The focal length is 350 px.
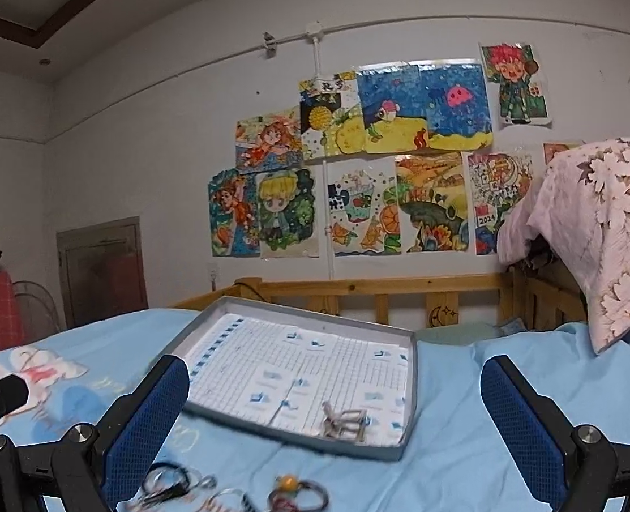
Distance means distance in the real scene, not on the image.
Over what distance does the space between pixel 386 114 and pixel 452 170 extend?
33.1 centimetres

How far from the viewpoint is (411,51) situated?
1.198m

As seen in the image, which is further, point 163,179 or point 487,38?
point 163,179

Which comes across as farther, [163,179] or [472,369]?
[163,179]

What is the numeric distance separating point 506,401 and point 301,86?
148.2cm

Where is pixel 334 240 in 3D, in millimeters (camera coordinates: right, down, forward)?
(77, -58, 1357)

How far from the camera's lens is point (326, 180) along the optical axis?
4.428ft

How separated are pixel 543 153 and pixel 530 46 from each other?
473 millimetres

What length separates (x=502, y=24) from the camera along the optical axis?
1.057 m

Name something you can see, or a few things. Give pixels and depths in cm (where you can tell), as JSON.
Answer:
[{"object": "bead ring", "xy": [298, 492]}, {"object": "wooden headboard rail", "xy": [375, 294], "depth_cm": 127.2}]

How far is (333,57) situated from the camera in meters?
1.302

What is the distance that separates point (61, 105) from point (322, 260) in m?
2.393

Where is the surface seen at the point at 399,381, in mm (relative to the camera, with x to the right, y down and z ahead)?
(123, 183, 477)

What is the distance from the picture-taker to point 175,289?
1.638 meters

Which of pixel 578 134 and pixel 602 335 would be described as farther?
pixel 578 134

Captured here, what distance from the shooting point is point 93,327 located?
0.606 m

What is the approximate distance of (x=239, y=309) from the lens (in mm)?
626

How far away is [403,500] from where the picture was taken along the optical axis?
0.820ft
